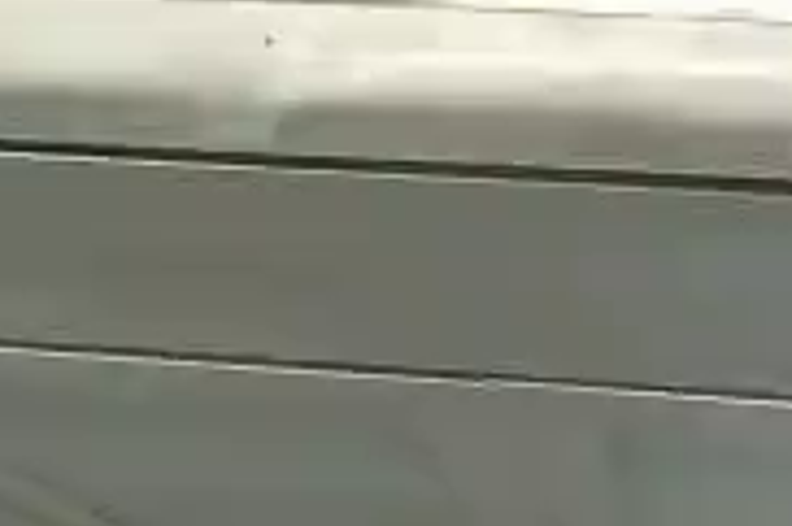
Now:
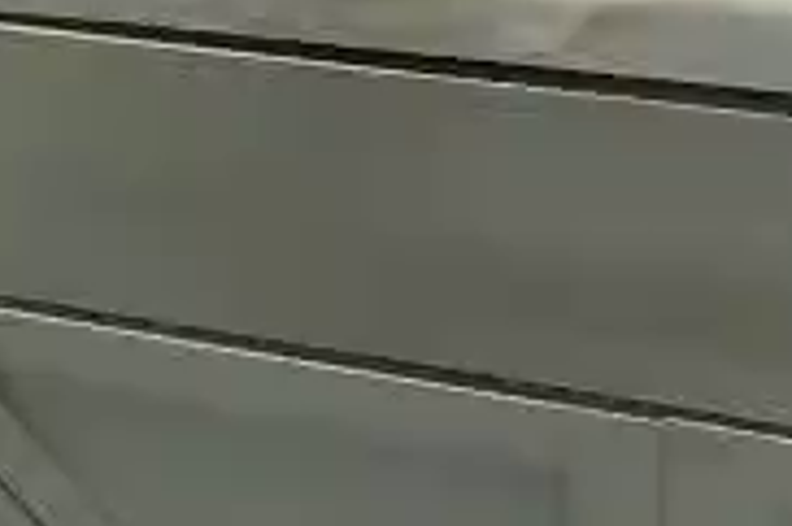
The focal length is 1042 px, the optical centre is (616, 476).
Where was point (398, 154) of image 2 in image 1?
[147, 219]
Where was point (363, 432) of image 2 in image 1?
[206, 399]
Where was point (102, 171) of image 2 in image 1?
out of view
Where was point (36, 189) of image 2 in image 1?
out of view
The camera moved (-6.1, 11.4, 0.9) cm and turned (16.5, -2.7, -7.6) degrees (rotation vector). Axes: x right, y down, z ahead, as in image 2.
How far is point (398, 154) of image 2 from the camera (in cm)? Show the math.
In image 1: (147, 219)
Lens distortion: small
Without the rotation = (147, 219) rotated by (-16.5, 2.7, 7.6) degrees = (237, 472)
Disparity in y = 472 - 154 = 318 px
Pixels from centre = 472 - 476 = -4 px
Depth = (focal length * move down - pixels from centre * move ahead) / disparity = (1042 * 11.4 - (-4) * 0.9) / 318 = (11878.8 - (-3.6)) / 318 = 11882.4 / 318 = 37.4 cm
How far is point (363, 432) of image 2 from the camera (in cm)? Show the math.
In image 1: (206, 399)
Lens distortion: small
Without the rotation = (206, 399) rotated by (-16.5, 2.7, 7.6) degrees = (251, 650)
Disparity in y = 650 - 432 = 218 px
Pixels from centre = 650 - 476 = 174 px
Depth = (focal length * move down - pixels from centre * move ahead) / disparity = (1042 * 11.4 - 174 * 0.9) / 218 = (11878.8 - 156.6) / 218 = 11722.2 / 218 = 53.8 cm
